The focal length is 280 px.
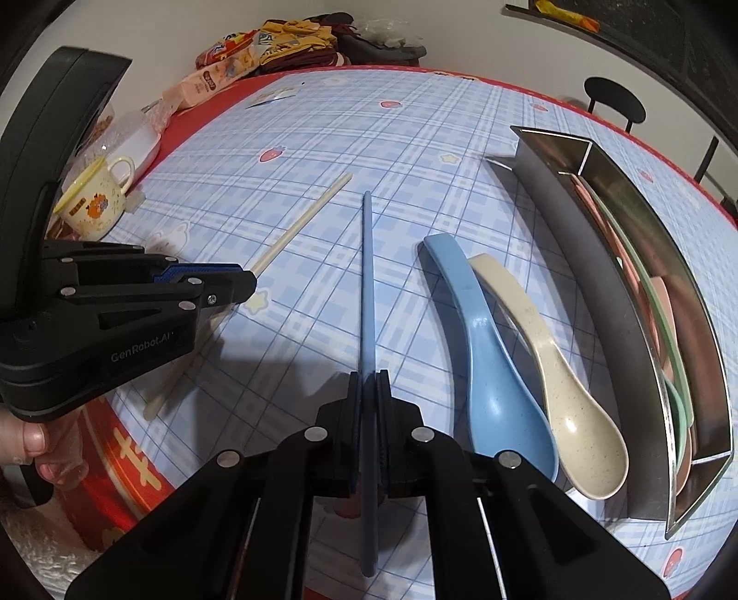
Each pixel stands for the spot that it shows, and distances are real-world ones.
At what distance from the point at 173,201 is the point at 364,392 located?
0.928 feet

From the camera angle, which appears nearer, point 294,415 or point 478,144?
point 294,415

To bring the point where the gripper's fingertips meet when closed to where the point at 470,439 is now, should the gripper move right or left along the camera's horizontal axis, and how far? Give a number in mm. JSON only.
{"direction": "right", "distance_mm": 42}

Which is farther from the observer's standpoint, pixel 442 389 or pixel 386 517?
pixel 442 389

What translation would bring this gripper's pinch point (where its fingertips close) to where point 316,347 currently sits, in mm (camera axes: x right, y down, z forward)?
(-27, -16, 14)

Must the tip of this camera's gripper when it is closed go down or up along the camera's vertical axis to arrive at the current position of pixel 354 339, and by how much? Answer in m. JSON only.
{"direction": "up", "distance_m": 0.020}

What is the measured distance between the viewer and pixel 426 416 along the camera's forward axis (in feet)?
0.396

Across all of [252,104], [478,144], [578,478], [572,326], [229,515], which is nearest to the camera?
[229,515]

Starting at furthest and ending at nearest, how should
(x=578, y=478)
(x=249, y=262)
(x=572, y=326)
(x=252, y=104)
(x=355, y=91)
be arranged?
1. (x=252, y=104)
2. (x=355, y=91)
3. (x=249, y=262)
4. (x=572, y=326)
5. (x=578, y=478)

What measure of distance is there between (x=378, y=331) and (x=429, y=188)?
11.9 cm

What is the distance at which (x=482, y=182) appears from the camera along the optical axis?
19.3cm

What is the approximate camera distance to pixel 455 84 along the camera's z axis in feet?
1.055

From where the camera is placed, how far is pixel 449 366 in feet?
0.428

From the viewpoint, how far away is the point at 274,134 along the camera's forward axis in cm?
27.5

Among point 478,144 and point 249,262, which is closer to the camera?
point 249,262

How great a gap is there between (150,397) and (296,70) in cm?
66.9

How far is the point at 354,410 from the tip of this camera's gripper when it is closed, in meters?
0.039

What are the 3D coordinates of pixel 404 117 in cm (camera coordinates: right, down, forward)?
(4.1, -20.8, 26.0)

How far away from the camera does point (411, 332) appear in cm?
14.2

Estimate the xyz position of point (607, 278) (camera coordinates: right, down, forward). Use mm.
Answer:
(127, -15, 110)

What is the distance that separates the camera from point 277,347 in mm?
145

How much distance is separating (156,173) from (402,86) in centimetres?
38.0

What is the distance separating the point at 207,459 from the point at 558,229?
25.4 centimetres

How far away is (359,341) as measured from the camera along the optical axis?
0.142 metres

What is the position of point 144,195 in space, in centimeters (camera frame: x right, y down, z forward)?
(-28.1, -14.1, 25.5)

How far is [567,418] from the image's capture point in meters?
0.099
